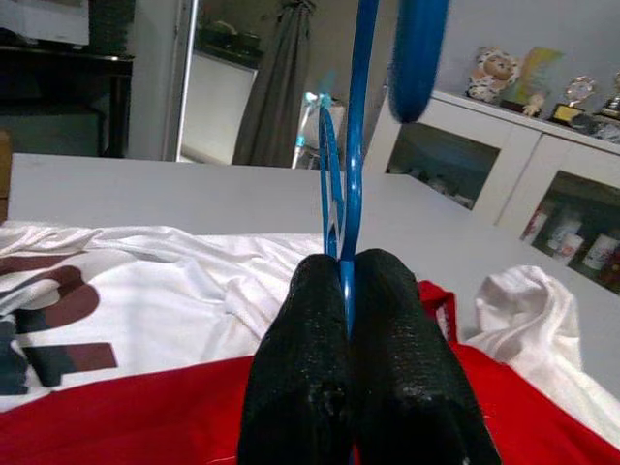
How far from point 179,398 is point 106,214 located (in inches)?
10.32

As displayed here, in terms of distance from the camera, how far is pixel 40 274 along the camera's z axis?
27.9 cm

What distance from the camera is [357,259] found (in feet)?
0.312

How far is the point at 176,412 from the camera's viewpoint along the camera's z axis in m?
0.194

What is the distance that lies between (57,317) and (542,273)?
341 millimetres

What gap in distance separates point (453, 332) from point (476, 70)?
112.9 cm

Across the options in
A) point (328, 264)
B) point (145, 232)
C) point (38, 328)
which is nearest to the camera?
point (328, 264)

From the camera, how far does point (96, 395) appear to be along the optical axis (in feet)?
0.645

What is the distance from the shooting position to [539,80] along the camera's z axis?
1122mm

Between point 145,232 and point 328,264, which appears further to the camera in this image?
point 145,232

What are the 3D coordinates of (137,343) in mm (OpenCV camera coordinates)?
(-112, 75, 254)

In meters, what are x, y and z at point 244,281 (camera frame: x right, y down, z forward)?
(-0.056, 0.046, 0.338)

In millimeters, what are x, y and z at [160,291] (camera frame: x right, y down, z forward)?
(-115, 49, 303)

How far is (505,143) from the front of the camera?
929 mm

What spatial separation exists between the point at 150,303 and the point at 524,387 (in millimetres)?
253

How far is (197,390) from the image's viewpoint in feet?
0.692

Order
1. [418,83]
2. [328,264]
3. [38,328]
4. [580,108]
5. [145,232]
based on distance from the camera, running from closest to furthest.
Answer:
[418,83], [328,264], [38,328], [145,232], [580,108]

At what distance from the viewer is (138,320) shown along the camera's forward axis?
10.67 inches

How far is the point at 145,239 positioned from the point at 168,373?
156 mm

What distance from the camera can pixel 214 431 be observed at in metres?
0.189

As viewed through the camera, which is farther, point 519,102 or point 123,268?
point 519,102

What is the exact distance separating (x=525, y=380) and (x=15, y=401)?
0.278m

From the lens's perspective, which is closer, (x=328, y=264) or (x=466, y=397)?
(x=466, y=397)
